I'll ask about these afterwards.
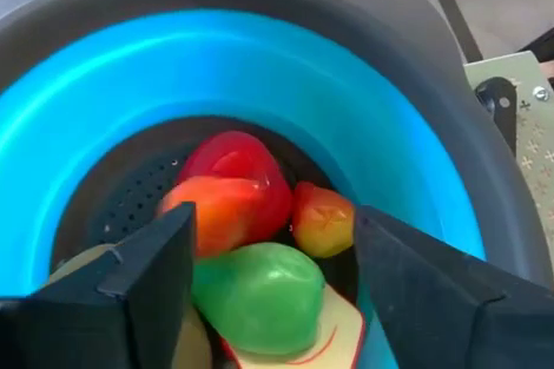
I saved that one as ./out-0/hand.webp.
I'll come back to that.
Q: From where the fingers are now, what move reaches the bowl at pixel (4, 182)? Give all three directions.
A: 91 millimetres left, 4 millimetres up and 23 millimetres forward
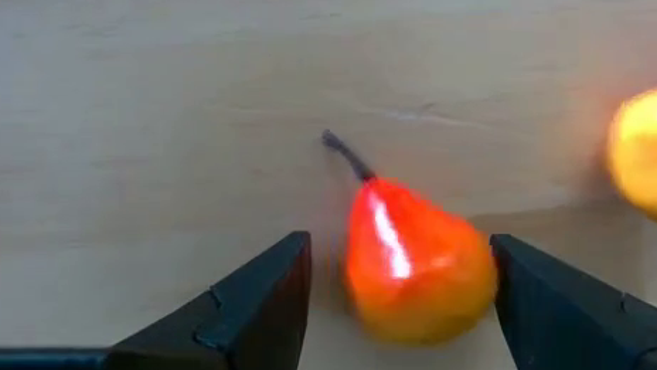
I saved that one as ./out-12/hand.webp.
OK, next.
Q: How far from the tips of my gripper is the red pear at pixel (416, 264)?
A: roughly 21 millimetres
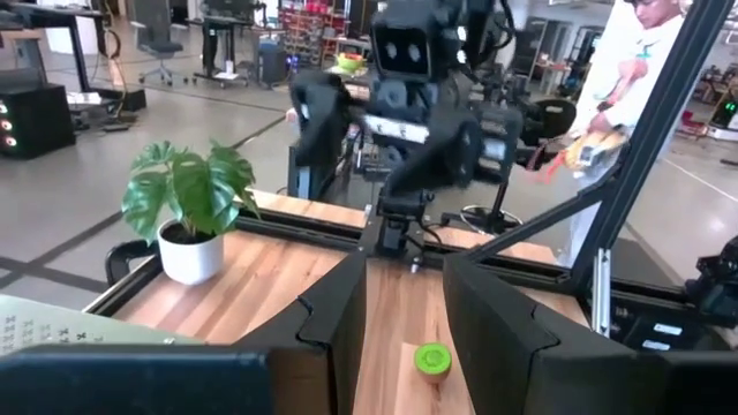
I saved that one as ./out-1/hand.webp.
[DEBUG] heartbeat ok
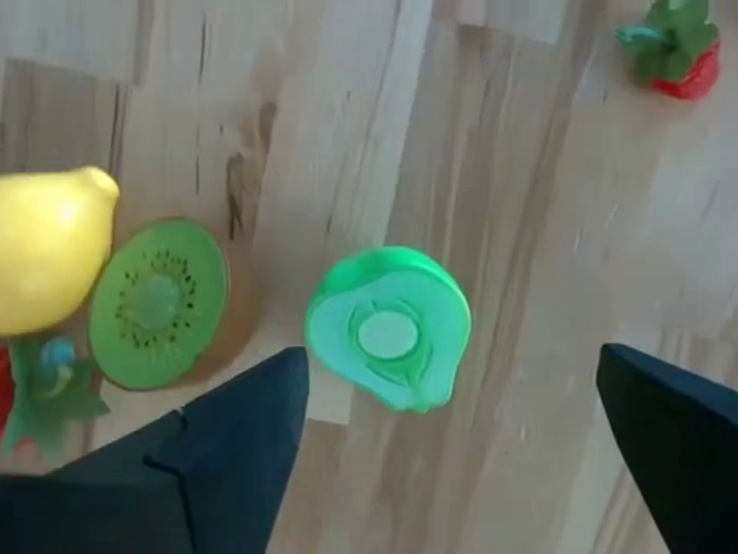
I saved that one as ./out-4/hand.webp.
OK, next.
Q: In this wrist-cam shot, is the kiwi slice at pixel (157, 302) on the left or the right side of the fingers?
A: left
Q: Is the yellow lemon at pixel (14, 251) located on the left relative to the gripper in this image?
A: yes
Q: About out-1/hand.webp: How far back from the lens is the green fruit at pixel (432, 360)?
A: roughly 485 millimetres
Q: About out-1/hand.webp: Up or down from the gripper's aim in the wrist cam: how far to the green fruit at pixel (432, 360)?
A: 293 millimetres down
